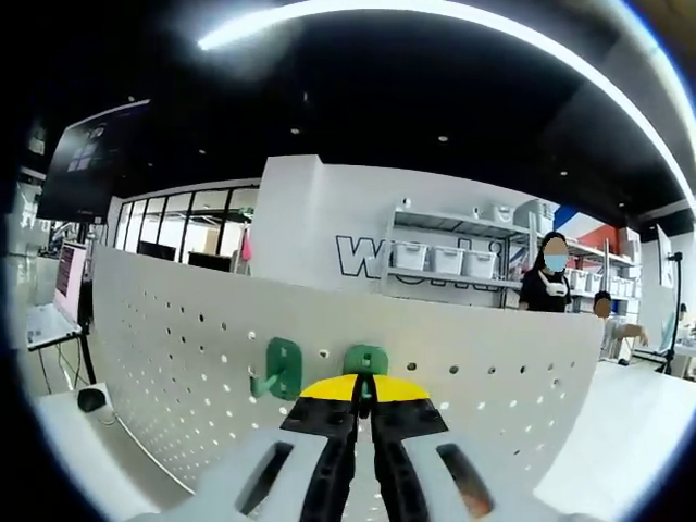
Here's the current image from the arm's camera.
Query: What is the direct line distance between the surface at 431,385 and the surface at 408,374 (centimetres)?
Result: Just about 1.6 cm.
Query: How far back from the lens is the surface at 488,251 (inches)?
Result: Close to 100.5 in.
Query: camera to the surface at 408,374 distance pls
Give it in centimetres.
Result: Roughly 12.0 cm from the viewpoint.
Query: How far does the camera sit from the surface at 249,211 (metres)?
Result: About 3.356 m.
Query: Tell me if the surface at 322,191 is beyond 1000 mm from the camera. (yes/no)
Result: Yes
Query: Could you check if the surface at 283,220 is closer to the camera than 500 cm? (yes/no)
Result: Yes
